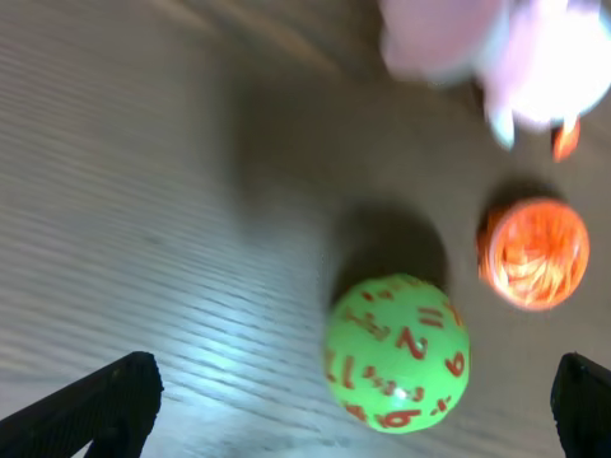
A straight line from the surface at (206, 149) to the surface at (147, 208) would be 4.1 cm long.
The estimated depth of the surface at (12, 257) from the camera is 21.1 cm.
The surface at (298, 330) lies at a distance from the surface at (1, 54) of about 18.9 cm.
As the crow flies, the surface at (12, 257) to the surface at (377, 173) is 18.1 cm.
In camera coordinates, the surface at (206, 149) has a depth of 20.8 cm.
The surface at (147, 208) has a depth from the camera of 21.0 cm.
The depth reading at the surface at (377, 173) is 21.0 cm.
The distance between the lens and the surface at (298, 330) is 21.7 cm.
